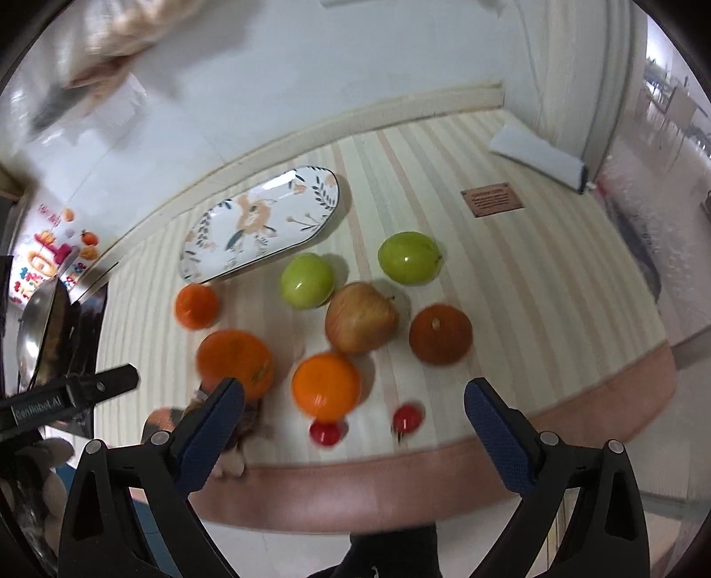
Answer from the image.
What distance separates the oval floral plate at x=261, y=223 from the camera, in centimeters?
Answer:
Approximately 38cm.
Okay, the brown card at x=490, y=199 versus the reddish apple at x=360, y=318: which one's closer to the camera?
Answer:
That would be the reddish apple.
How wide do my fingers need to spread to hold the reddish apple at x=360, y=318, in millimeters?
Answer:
Just about 65mm.
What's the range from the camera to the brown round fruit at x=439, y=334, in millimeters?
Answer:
The brown round fruit at x=439, y=334 sits about 204mm away.
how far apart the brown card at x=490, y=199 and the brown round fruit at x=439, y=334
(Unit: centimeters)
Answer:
Straight line: 21cm.
